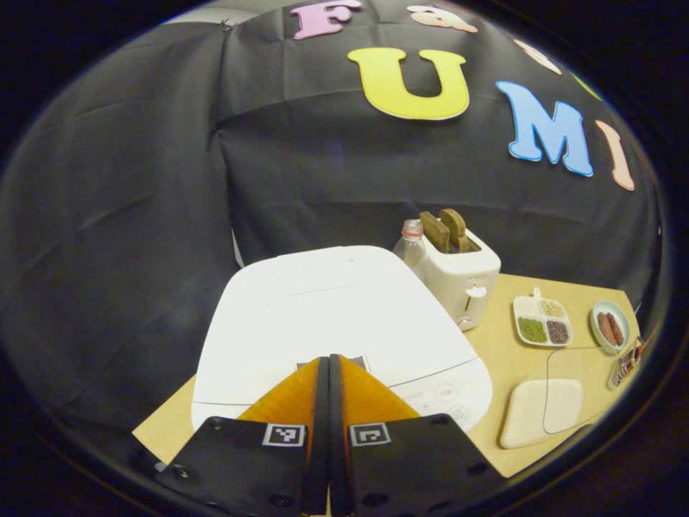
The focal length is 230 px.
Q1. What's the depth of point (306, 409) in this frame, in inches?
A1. 3 in.

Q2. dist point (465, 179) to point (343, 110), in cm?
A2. 44 cm.

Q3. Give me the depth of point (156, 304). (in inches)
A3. 22 in.

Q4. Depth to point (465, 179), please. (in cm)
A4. 59 cm.

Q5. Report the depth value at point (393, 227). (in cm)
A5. 74 cm.

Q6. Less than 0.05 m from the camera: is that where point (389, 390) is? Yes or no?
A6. No.

